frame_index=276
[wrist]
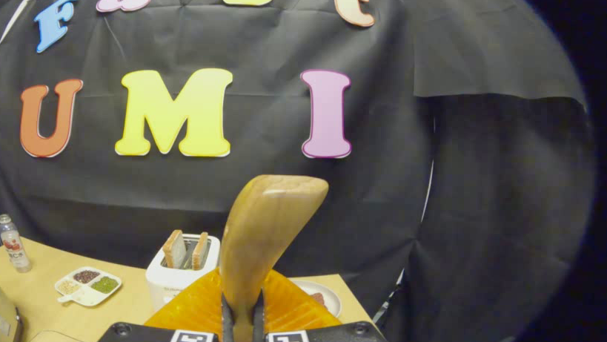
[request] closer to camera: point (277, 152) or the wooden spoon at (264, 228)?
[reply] The wooden spoon at (264, 228) is closest.
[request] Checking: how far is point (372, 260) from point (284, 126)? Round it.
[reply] Around 63 cm, point to point.
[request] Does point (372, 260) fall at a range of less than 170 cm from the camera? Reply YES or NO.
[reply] YES
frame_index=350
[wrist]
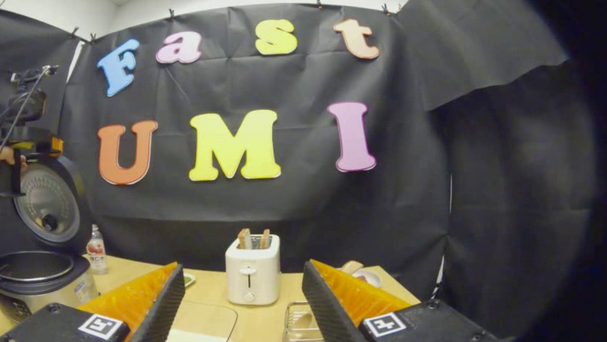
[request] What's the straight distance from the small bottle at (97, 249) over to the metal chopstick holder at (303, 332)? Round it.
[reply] approx 65 cm
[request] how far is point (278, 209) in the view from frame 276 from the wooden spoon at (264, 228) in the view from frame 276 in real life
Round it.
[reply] I get 1 cm.
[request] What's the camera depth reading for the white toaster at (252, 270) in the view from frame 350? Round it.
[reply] The white toaster at (252, 270) in the view from frame 350 sits about 47 cm away.
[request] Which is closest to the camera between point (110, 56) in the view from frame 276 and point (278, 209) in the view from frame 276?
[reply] That would be point (278, 209) in the view from frame 276.
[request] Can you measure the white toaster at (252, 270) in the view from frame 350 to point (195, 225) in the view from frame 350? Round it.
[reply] Roughly 43 cm.
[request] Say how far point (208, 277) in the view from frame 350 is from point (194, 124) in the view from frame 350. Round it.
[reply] 65 cm
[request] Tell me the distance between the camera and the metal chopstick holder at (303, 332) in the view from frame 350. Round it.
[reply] It's about 28 cm away.
